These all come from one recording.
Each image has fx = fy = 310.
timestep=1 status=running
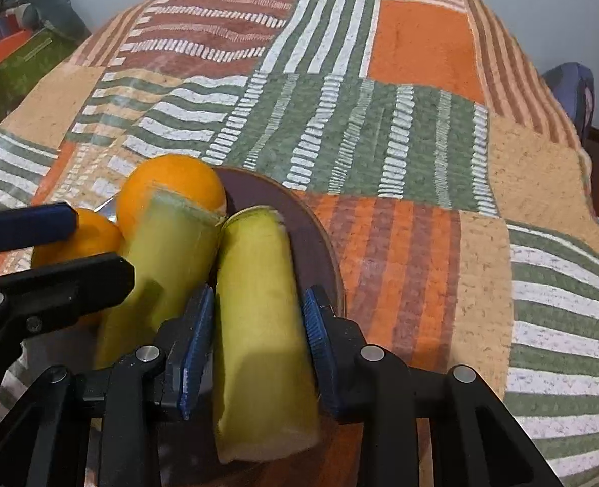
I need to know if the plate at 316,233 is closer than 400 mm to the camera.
Yes
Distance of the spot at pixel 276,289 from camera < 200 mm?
Yes
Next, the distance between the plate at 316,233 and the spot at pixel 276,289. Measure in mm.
52 mm
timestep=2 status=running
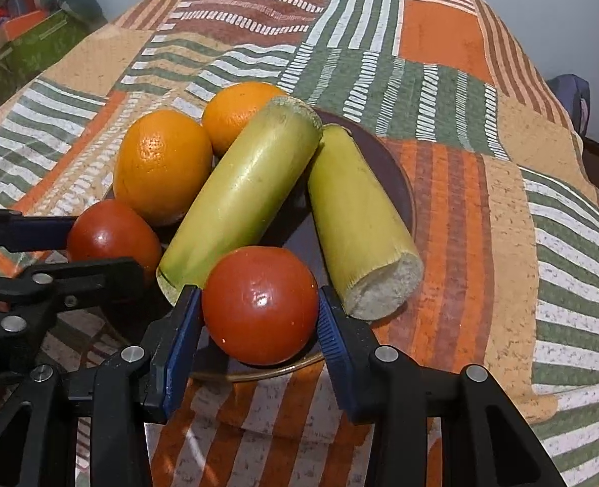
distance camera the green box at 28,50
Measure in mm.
735 mm
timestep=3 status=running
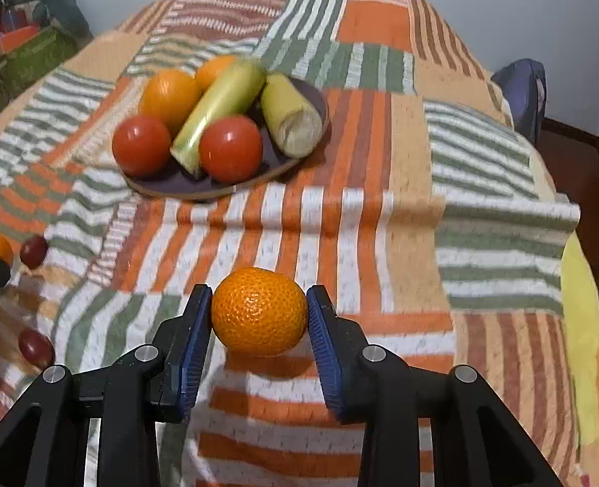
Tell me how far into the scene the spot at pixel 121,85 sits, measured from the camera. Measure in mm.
355 mm
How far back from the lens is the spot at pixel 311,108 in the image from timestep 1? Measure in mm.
240 mm
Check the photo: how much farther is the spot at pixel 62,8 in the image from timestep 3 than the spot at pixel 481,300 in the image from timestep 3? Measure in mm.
667 mm
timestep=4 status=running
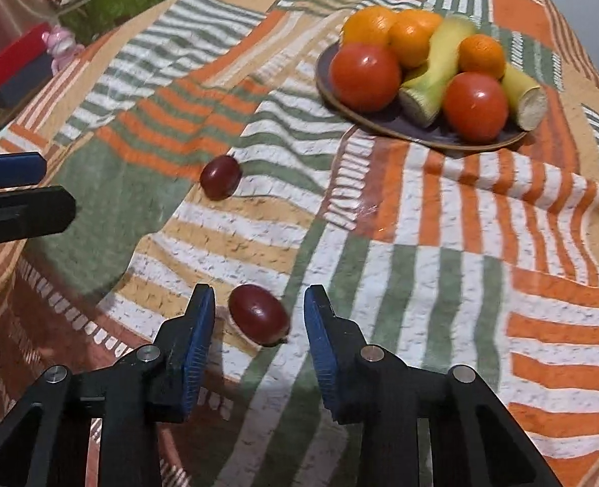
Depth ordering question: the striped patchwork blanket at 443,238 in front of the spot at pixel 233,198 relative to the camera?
Yes
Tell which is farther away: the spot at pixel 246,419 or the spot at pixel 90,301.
The spot at pixel 90,301
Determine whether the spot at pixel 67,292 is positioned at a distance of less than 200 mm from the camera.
Yes
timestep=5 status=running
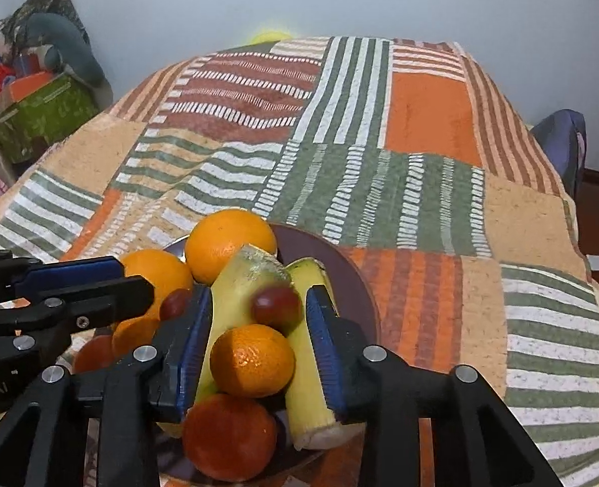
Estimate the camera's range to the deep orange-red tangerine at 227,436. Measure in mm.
117 mm
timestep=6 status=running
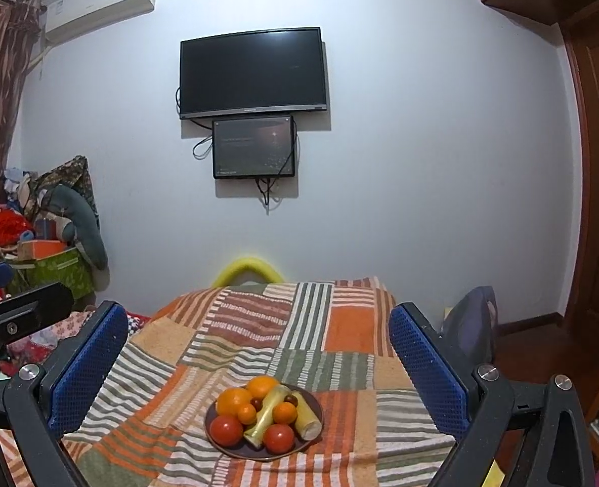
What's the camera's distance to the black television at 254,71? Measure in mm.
1331 mm
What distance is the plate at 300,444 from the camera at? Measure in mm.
404 mm
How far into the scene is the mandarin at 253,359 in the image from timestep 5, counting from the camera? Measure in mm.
126 mm
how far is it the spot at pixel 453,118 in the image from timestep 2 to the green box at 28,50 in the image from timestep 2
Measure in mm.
1504 mm
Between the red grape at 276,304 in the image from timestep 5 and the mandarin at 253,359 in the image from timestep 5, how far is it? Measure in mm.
31 mm
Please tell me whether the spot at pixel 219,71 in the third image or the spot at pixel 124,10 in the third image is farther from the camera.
The spot at pixel 124,10 in the third image
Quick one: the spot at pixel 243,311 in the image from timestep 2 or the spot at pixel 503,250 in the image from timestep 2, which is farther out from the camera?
The spot at pixel 503,250 in the image from timestep 2
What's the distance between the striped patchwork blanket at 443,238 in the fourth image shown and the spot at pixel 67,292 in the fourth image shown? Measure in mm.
191 mm
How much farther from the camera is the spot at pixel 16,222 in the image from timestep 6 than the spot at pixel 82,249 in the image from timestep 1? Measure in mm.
1095 mm
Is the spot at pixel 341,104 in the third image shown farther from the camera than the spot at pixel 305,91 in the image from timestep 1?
Yes
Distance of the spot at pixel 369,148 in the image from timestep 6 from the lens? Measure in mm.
1471 mm
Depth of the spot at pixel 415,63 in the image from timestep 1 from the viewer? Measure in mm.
247 mm
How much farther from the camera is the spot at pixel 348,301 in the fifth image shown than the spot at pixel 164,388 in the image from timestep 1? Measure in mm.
126 mm
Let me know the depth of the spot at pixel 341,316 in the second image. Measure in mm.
102 mm
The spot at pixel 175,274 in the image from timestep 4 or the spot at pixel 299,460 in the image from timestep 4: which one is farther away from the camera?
The spot at pixel 175,274 in the image from timestep 4
